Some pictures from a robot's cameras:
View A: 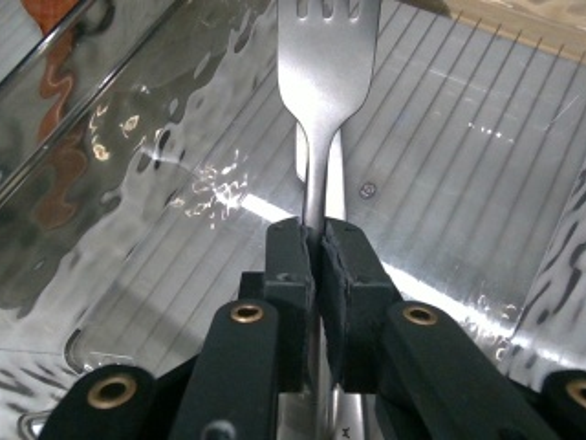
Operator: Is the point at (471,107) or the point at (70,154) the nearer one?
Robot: point at (70,154)
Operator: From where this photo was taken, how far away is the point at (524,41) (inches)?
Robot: 8.1
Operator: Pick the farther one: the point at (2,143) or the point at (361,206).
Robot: point at (361,206)
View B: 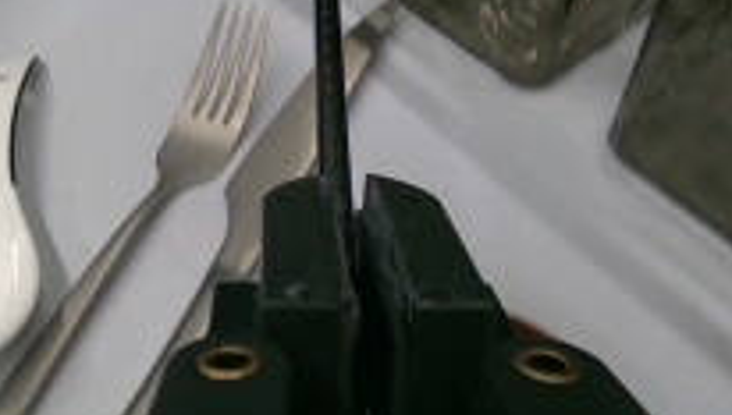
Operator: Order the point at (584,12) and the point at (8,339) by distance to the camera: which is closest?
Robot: point at (8,339)
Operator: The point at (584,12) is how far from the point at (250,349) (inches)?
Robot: 7.6
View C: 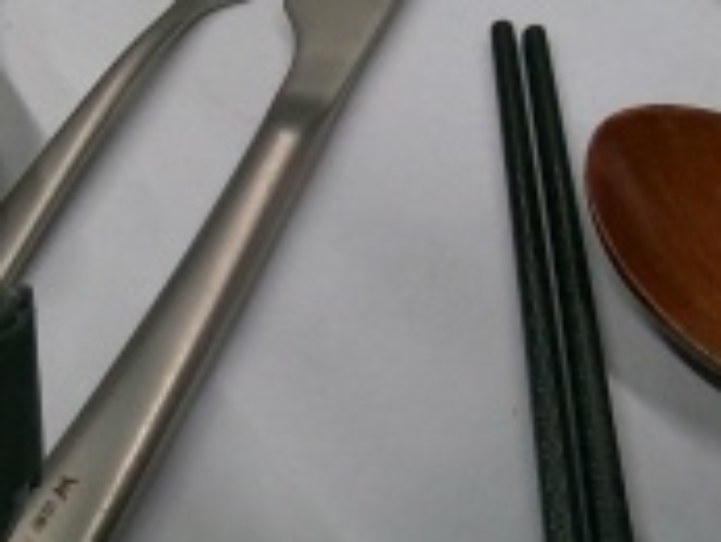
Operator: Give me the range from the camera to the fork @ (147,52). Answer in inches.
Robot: 6.7
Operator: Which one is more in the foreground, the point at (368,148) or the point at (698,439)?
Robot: point at (698,439)
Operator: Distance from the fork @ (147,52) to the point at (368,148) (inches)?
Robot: 1.9
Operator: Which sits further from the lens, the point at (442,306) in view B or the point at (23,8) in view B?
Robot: point at (23,8) in view B
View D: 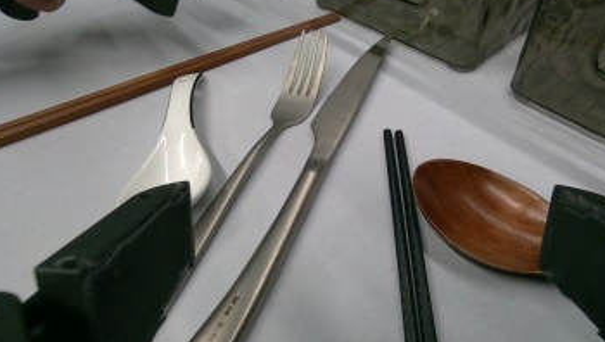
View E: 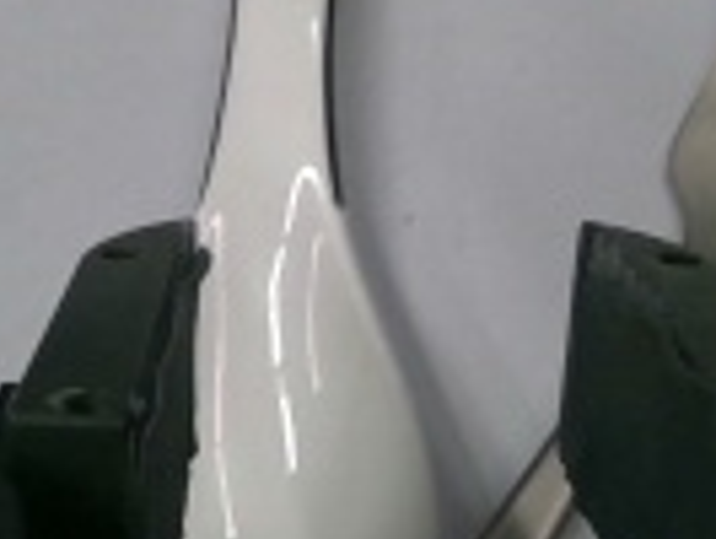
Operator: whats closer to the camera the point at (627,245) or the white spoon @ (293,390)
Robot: point at (627,245)
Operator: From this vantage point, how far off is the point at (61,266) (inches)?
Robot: 6.3
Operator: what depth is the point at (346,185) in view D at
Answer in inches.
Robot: 7.0
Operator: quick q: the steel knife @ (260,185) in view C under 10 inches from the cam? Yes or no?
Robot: yes
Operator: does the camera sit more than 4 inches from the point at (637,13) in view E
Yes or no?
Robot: yes
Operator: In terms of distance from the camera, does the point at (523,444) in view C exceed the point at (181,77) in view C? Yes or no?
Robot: no
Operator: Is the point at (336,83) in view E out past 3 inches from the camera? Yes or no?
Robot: yes
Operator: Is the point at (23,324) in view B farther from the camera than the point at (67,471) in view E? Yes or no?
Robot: yes
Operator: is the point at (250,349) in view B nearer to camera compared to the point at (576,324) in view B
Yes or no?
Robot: yes
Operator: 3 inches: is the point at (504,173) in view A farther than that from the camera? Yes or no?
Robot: yes
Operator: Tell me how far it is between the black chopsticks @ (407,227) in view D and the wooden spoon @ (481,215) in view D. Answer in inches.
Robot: 1.2
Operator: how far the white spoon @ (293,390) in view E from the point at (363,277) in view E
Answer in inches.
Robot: 0.8
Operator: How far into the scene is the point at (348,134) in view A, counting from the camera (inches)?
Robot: 7.4
